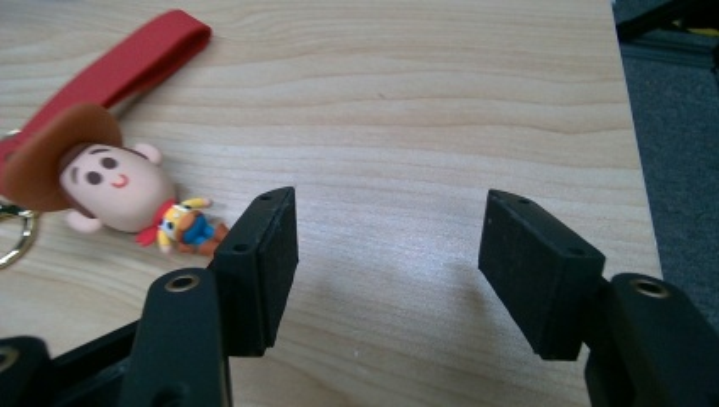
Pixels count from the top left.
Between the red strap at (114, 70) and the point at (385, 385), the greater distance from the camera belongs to the red strap at (114, 70).
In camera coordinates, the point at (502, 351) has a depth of 10.5 cm.
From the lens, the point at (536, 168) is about 13.4 cm away.
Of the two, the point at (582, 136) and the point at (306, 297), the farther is the point at (582, 136).
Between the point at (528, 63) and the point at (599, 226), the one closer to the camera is the point at (599, 226).
